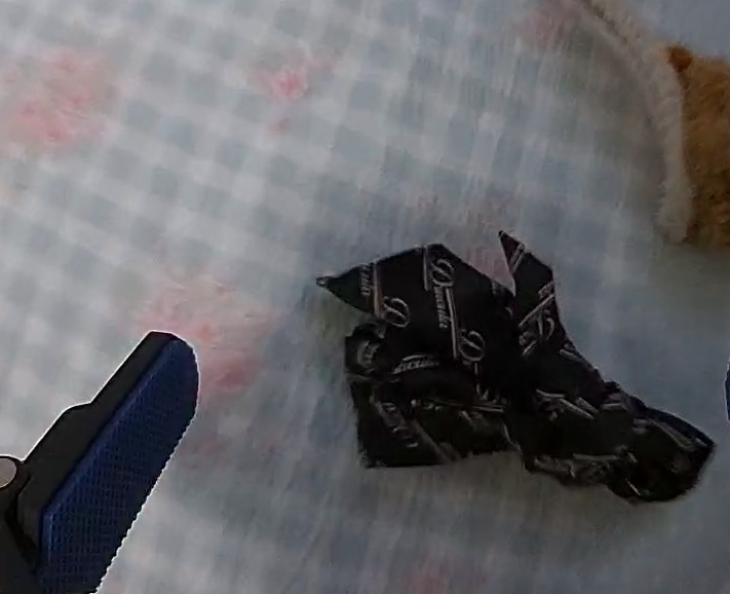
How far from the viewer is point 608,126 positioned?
0.732 ft

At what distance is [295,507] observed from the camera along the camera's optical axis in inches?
7.22

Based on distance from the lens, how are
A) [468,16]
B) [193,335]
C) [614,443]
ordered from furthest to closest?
[468,16] → [193,335] → [614,443]

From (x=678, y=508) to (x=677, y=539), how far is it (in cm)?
1.1

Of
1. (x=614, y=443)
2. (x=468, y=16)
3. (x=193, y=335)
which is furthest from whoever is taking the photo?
(x=468, y=16)

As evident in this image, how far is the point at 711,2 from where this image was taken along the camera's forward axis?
246mm

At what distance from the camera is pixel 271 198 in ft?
0.675

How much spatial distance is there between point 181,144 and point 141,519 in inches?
4.88

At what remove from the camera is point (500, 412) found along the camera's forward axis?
17.9 cm

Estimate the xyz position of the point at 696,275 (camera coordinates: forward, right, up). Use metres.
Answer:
(0.211, 0.122, 0.005)

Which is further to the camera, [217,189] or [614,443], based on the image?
[217,189]

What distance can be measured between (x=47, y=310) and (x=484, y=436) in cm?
14.3

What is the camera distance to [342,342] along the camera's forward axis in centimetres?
19.7

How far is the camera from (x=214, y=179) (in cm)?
20.6

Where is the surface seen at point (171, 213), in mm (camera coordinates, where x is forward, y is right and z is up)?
(202, -65, 26)

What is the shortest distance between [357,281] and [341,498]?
6.7 centimetres

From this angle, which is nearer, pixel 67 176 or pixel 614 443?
pixel 614 443

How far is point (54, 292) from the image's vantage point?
192 millimetres

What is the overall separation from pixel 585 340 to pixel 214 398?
0.399 feet

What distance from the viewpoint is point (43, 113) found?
0.676 ft

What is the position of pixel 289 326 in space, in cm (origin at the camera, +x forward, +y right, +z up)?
(19.7, -2.4, -0.9)

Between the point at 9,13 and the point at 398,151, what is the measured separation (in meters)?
0.176
